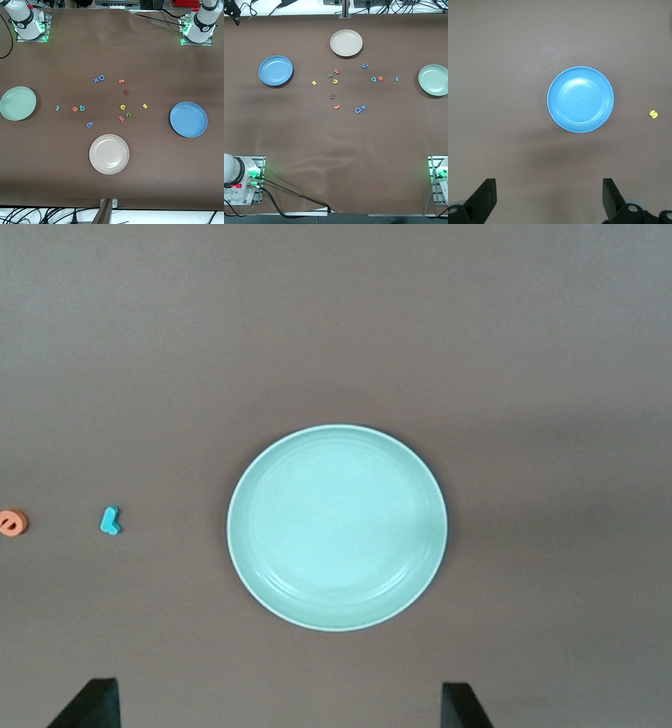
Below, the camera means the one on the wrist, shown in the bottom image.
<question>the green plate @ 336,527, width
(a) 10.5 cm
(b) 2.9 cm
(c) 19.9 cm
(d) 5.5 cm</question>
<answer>c</answer>
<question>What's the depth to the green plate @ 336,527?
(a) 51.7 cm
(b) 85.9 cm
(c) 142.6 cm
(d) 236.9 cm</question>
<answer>a</answer>
